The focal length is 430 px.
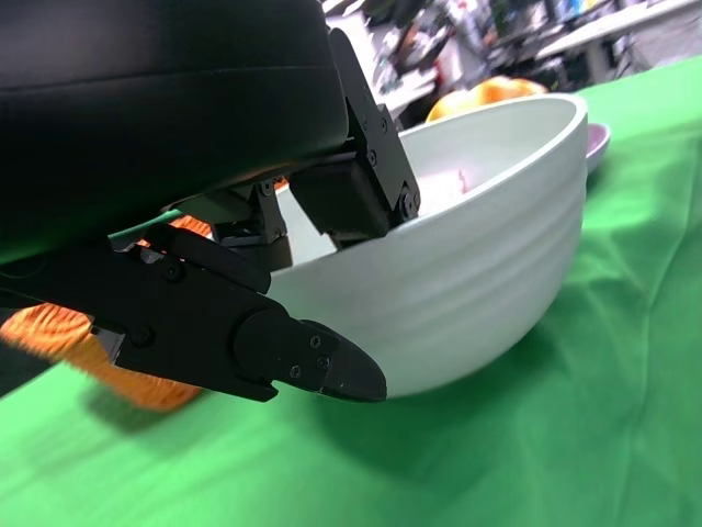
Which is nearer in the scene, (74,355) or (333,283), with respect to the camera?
(333,283)

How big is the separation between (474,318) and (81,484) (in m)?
0.255

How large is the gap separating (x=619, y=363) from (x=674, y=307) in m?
0.045

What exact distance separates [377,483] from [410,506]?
2.0 centimetres

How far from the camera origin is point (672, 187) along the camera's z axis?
0.296 m

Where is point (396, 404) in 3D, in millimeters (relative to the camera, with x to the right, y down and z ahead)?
(19, 70, 215)

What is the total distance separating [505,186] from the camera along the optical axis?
0.128 metres

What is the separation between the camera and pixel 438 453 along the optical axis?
181 mm

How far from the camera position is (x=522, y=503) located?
0.148 metres

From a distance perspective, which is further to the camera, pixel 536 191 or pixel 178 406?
pixel 178 406

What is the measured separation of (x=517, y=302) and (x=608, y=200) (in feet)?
0.661

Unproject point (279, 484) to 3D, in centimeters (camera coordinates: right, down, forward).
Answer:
(-3.7, 10.3, 19.9)

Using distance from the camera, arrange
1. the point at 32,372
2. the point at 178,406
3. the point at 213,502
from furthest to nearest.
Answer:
the point at 32,372, the point at 178,406, the point at 213,502

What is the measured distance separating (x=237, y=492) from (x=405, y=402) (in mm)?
91

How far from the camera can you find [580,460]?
153mm

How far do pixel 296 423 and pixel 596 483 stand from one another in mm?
144

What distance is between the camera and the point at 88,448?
0.286m

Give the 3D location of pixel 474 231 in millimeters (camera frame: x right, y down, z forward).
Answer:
(35, -10, 132)

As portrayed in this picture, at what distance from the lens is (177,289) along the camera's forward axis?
0.279ft

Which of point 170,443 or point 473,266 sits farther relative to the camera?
point 170,443

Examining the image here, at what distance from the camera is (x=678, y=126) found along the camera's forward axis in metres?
0.388

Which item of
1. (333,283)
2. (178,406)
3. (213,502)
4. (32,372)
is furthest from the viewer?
(32,372)

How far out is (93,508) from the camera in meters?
0.232
